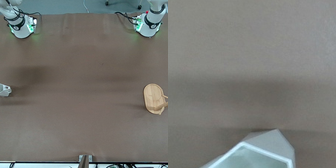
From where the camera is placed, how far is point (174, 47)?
36.0 centimetres

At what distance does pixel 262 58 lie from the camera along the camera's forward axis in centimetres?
33.9

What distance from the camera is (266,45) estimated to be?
337 millimetres

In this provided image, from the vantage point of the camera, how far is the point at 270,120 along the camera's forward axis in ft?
1.123

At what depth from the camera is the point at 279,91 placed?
338mm

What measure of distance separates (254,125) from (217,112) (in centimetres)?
4.6

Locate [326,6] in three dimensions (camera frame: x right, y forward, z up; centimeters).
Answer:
(8.3, 31.9, 8.6)

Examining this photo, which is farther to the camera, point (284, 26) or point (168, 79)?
point (168, 79)

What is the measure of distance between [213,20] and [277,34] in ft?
0.244

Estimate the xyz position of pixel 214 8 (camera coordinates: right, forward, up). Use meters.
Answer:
(-0.039, 0.346, 0.083)

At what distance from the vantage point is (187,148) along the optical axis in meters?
0.367

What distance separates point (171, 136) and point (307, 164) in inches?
6.67

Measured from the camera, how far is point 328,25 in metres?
0.320

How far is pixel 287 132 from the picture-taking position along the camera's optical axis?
0.340 meters

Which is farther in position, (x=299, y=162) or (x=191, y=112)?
(x=191, y=112)

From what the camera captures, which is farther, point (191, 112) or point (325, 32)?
point (191, 112)

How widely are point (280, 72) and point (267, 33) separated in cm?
4.5

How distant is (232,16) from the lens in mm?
343

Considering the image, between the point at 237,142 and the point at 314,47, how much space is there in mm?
145

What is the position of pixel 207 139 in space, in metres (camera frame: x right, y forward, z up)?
(-0.053, 0.361, -0.068)

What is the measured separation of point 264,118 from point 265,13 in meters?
0.120
